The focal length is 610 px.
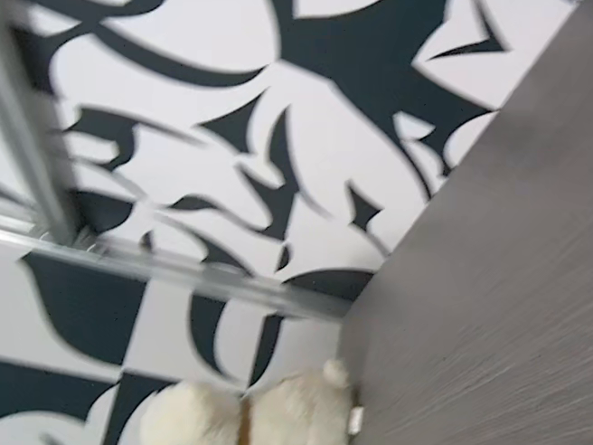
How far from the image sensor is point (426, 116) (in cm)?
58.1

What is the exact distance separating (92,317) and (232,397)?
1.094 ft

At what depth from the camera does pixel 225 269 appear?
1.012 metres

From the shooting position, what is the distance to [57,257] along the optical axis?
995 millimetres

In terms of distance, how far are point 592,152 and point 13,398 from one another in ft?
2.726

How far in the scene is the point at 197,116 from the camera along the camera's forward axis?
68.0 cm

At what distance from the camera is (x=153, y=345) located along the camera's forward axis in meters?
0.970

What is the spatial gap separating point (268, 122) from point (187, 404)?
0.937 feet

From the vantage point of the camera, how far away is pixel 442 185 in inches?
24.44

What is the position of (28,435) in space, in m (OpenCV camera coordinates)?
(-0.331, 0.264, 0.898)

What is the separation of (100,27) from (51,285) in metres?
0.478

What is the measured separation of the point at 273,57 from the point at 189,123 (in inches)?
6.10

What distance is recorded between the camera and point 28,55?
0.661 metres

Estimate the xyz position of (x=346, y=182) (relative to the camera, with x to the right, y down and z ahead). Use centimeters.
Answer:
(6.1, -4.1, 71.4)

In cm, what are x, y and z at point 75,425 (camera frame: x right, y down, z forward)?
(-28.1, 25.9, 91.1)

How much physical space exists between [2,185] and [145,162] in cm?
22.8

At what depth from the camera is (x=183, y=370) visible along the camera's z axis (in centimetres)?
96.2

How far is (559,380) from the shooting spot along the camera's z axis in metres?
0.278
